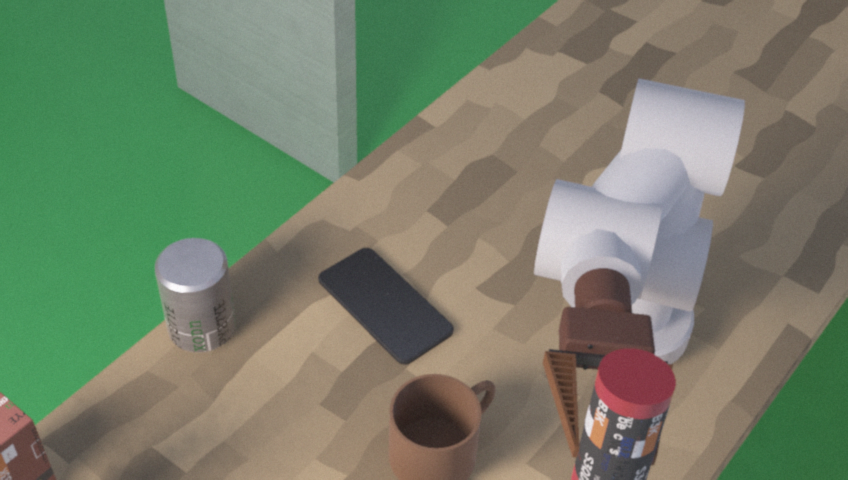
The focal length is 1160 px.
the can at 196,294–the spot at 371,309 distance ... 0.21 m
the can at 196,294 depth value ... 1.17 m
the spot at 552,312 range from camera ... 1.30 m
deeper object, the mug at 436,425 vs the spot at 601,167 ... the spot at 601,167
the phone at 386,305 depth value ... 1.29 m
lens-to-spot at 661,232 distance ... 1.16 m
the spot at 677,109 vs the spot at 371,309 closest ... the spot at 677,109
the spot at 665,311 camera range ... 1.22 m
